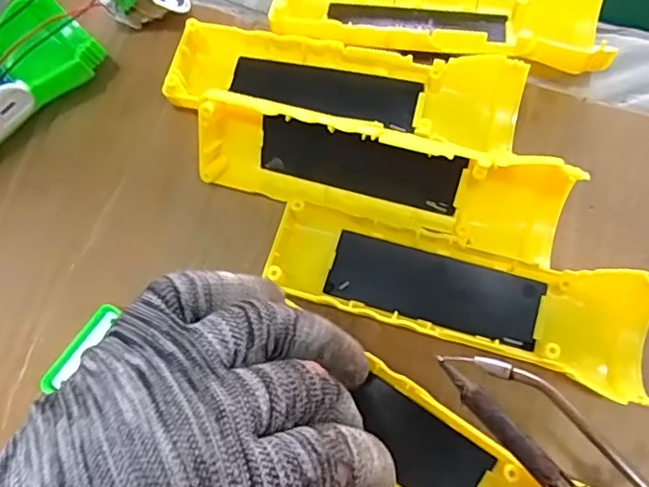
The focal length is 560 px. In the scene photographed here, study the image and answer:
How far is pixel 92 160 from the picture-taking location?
27.5 centimetres

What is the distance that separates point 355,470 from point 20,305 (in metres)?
0.179

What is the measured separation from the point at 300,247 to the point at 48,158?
129mm

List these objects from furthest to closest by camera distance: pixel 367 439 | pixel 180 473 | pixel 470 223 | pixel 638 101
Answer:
pixel 638 101
pixel 470 223
pixel 367 439
pixel 180 473

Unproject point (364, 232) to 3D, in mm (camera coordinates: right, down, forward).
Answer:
(18, -5, 253)

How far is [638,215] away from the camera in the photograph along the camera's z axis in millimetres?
255

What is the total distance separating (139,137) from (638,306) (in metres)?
0.239

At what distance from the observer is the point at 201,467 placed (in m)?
0.136

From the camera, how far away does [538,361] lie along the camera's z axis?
0.219 m

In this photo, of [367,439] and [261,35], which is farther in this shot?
[261,35]

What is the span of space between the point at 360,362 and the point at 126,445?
0.307ft

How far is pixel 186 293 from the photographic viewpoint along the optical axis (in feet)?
0.636

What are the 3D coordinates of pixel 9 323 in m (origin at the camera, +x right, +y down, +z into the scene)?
(-0.139, 0.035, 0.259)

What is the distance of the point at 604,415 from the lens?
9.09 inches

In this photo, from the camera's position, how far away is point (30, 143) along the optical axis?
0.917 feet

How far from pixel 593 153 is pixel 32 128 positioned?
0.270 metres

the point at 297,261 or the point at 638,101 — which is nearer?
the point at 297,261

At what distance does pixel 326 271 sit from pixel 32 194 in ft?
0.468

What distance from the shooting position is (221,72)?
0.937ft

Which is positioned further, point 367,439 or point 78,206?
point 78,206

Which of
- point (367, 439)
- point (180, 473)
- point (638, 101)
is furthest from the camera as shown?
point (638, 101)

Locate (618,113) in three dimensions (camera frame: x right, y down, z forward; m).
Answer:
(0.147, -0.065, 0.272)

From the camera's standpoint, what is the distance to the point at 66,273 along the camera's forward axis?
0.262m
